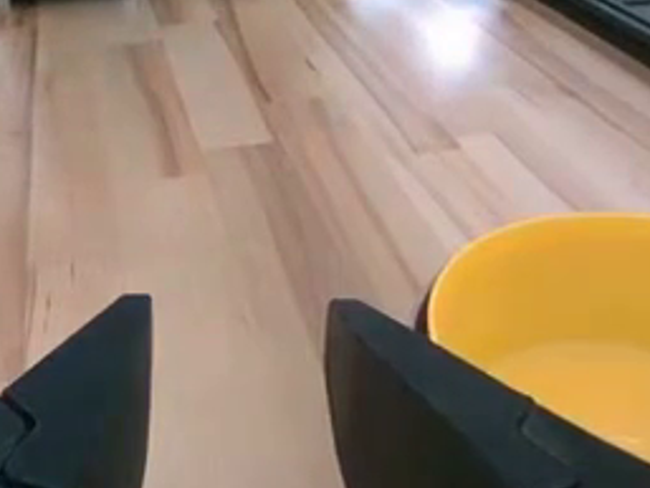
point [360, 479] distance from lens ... 4 inches
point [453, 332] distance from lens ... 10 inches
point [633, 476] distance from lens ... 3 inches
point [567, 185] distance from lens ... 17 inches
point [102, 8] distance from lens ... 26 inches
